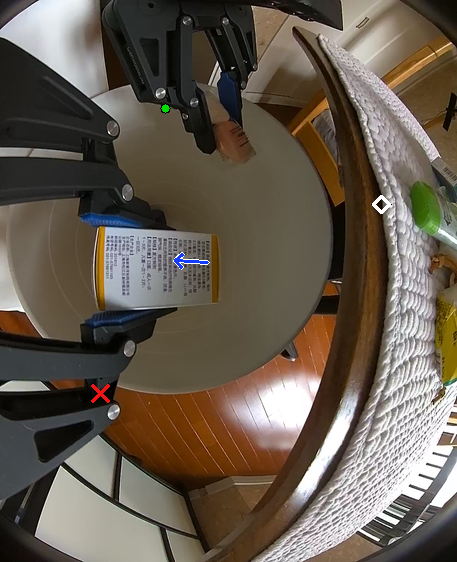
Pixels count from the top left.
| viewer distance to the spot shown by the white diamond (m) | 0.08 |
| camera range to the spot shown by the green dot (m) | 0.18 |
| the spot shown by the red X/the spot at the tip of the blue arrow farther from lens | spot at the tip of the blue arrow |
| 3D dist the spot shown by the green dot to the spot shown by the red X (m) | 0.25 |
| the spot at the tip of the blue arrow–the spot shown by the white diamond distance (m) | 0.11 |
